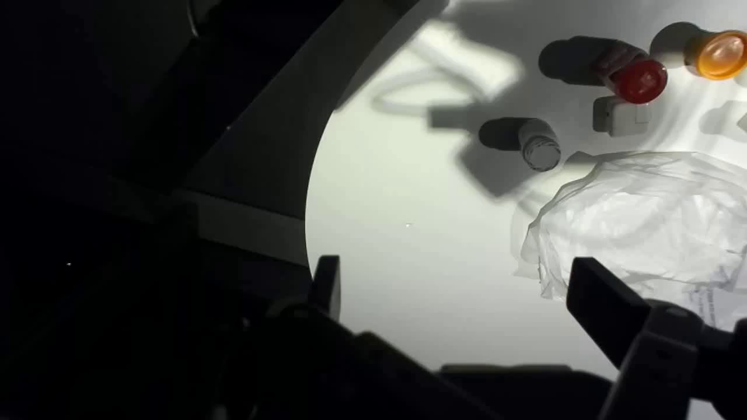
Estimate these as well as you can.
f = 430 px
Q1. would the red-lidded jar be more than 3.8 inches across
(yes/no)
A1. no

Q2. Compute the depth of the red-lidded jar in camera coordinates. Round it.
A2. 17 inches

